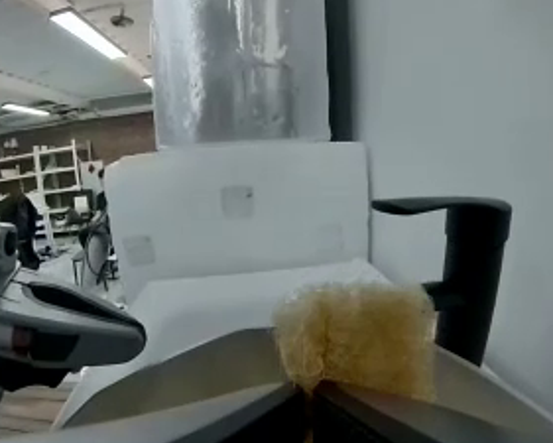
<question>what is distance of the sponge at [357, 333] to the camera
[centimeters]</question>
<answer>about 10.6 cm</answer>
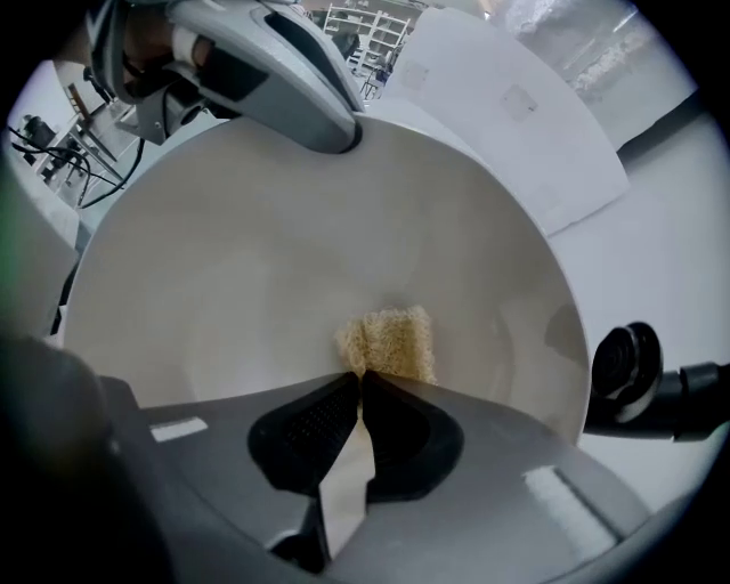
<question>what is distance of the spot at pixel [467, 143] to the camera
[centimeters]</question>
<answer>about 25.1 cm</answer>
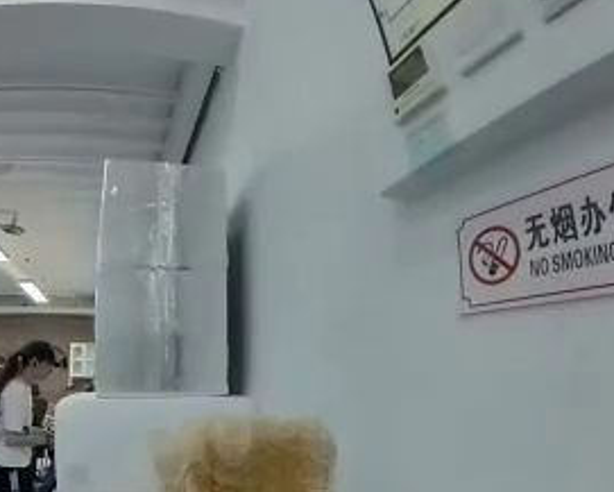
<question>what is distance of the scrubber at [248, 481] to the camera
[centimeters]</question>
<answer>about 9.5 cm</answer>
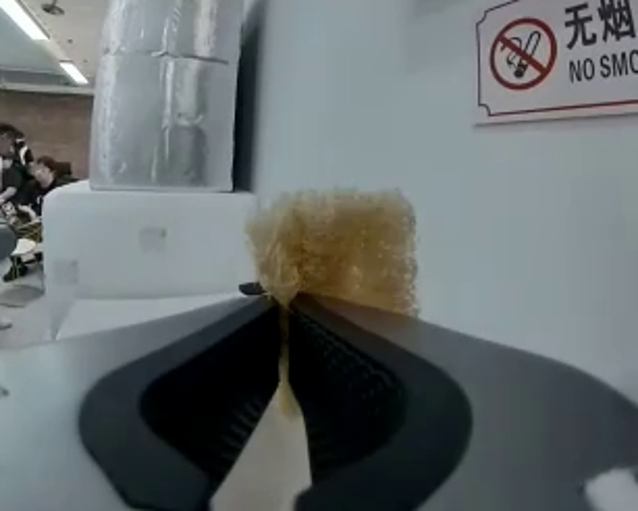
<question>what is distance of the yellow sponge at [337, 250] to the camera
[centimeters]</question>
<answer>about 12.2 cm</answer>
